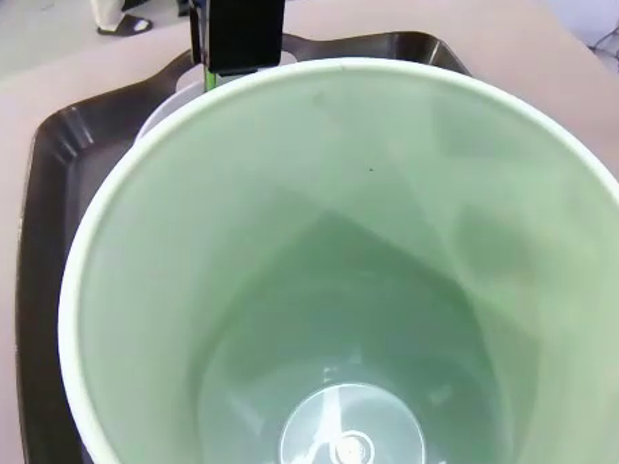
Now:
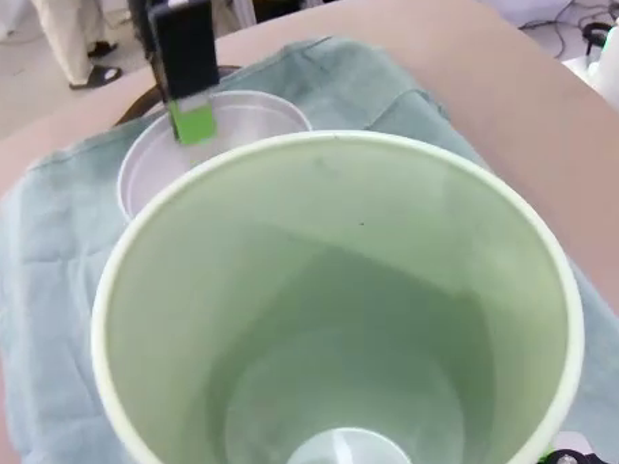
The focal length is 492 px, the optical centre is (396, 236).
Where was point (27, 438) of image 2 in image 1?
[4, 416]
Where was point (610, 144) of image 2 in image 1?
out of view
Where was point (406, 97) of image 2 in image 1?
hidden
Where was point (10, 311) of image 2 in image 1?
[2, 265]
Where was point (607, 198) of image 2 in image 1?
out of view
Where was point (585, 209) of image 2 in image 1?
out of view
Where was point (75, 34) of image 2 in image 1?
out of view
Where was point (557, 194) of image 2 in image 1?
out of view
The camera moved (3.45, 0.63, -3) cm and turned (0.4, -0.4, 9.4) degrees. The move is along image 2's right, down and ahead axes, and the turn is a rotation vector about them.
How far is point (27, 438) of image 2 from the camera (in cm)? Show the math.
Match in image 1: (4, 416)
Lens distortion: too large to triangulate
Estimated depth ≈ 21.2 cm
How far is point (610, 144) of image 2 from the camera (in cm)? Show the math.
Match in image 1: out of view, so can't triangulate
Estimated depth ≈ 34.7 cm
